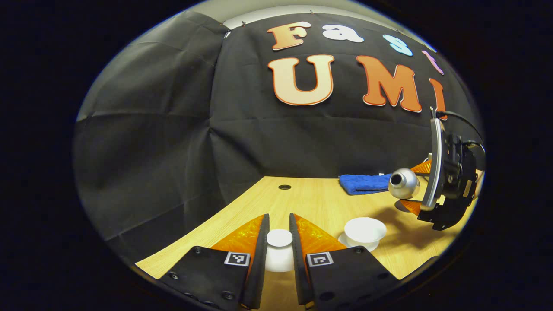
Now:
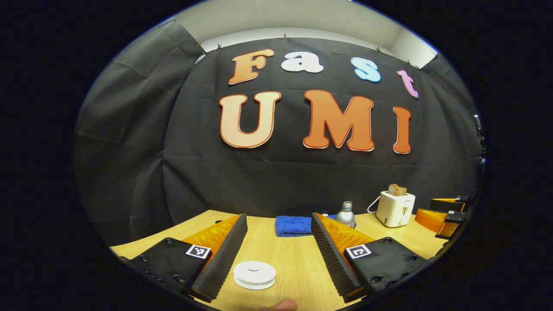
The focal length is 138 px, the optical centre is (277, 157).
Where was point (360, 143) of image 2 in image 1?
[410, 104]
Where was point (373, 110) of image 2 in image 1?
[415, 78]
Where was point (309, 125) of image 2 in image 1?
[366, 84]
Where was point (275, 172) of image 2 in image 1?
[339, 130]
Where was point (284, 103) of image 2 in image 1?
[338, 65]
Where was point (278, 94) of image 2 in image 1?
[331, 57]
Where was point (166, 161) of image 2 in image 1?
[214, 129]
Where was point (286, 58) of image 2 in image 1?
[324, 29]
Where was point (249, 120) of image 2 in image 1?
[306, 79]
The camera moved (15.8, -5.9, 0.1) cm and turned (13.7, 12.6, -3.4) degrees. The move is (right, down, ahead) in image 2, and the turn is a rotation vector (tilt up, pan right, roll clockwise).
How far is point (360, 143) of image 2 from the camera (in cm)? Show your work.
In image 1: (410, 104)
Lens distortion: too large to triangulate
Depth by eye: about 56.7 cm
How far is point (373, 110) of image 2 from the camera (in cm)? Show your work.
In image 1: (415, 78)
Lens distortion: too large to triangulate
Depth by eye: about 56.3 cm
